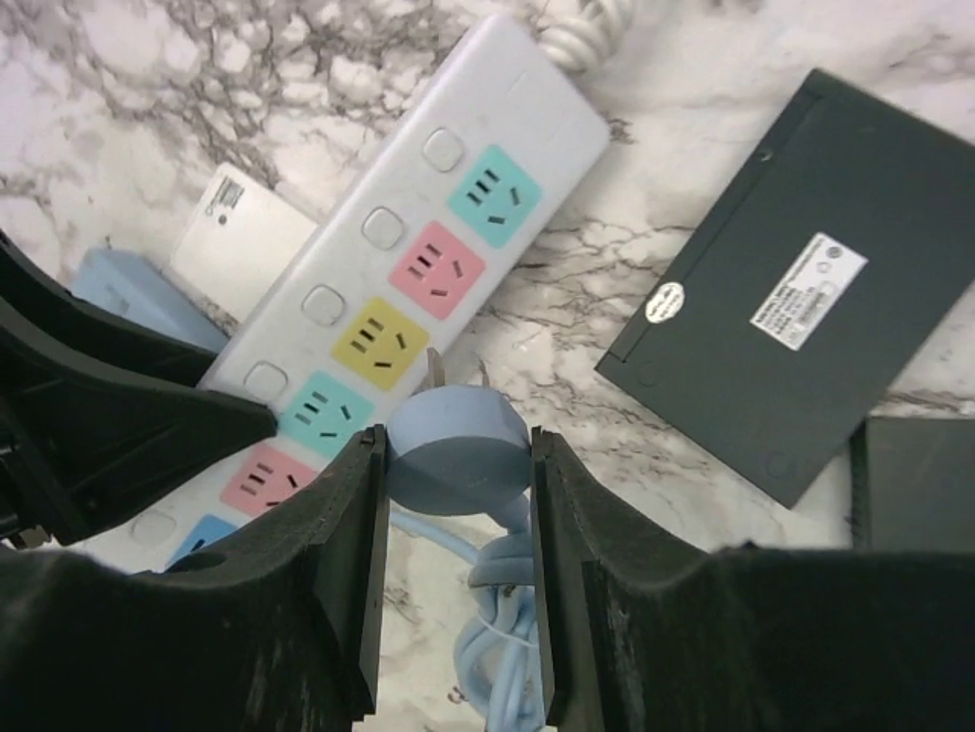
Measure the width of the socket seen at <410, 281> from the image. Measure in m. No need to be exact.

It measures about 0.03 meters.

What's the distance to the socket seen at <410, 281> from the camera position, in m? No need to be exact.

I'd estimate 0.26 meters.

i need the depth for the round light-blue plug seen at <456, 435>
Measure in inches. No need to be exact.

That's 5 inches.

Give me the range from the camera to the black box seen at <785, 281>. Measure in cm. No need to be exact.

Its depth is about 25 centimeters.

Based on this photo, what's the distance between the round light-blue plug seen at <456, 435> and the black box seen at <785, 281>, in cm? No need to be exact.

About 18 centimeters, straight-line.

